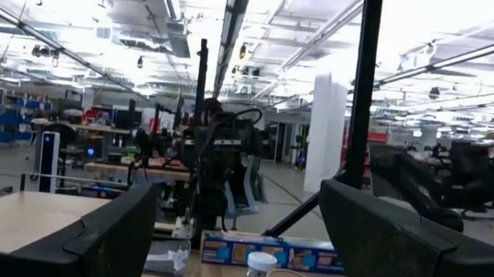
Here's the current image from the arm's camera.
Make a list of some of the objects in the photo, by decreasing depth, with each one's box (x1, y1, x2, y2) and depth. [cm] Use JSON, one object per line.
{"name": "blue storage bin", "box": [25, 100, 41, 110], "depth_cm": 459.8}
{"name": "blue cardboard box", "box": [201, 231, 344, 274], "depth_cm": 67.7}

